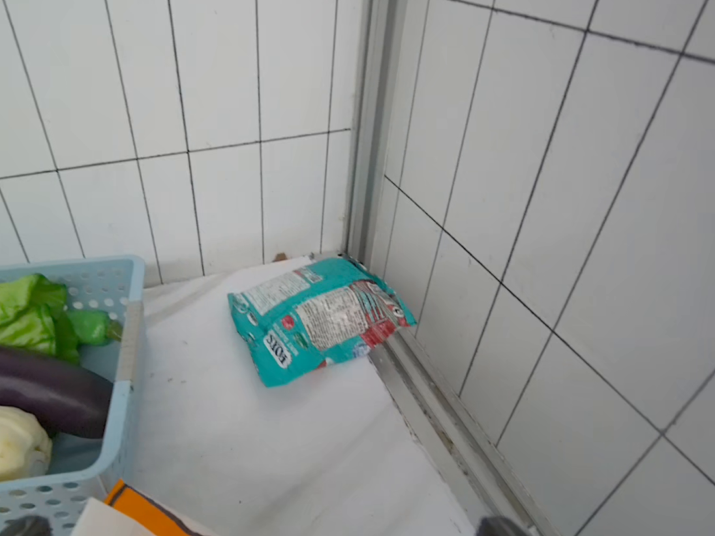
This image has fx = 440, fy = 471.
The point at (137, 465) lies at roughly 31 centimeters from the camera.
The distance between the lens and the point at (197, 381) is 38 centimeters.
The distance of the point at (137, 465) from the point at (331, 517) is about 15 centimeters.
